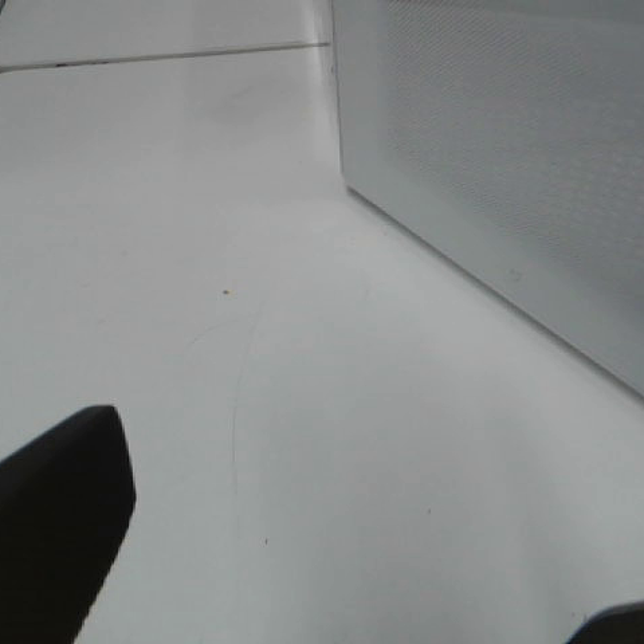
What is the depth value of the microwave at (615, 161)?
12.5 in

Relative to where the hand is now, is the microwave left or right?
right

Homework: in the wrist camera image, how far above or below the gripper axis is the microwave?
0.7 in up

